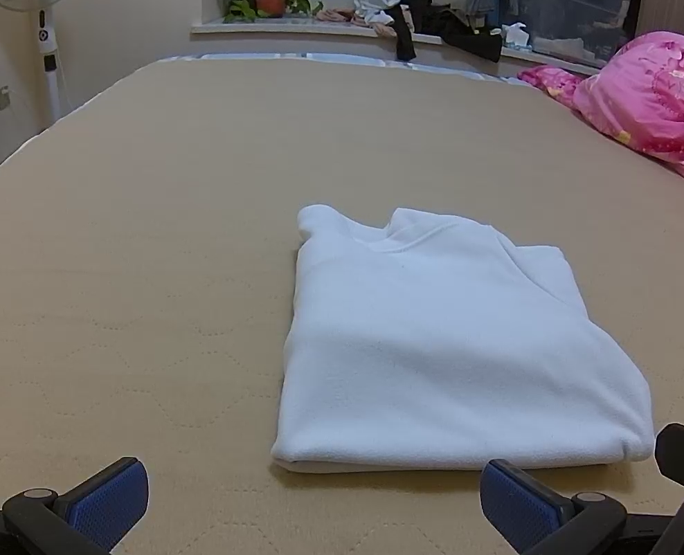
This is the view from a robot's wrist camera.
Operator: closest to cam between the tan mattress at (90, 306) and the point at (568, 8)?
Robot: The tan mattress.
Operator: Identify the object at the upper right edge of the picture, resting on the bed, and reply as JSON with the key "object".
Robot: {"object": "pink patterned bedding"}
Operator: Can you tell how far the small white fleece garment at (450, 348) is from the camera?
Robot: 0.309 m.
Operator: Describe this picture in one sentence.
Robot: A folded white garment lies on a tan bed surface in front of black and blue gripper fingers, with a bundle of pink bedding and a cluttered windowsill in the background.
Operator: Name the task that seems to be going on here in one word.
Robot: Folding
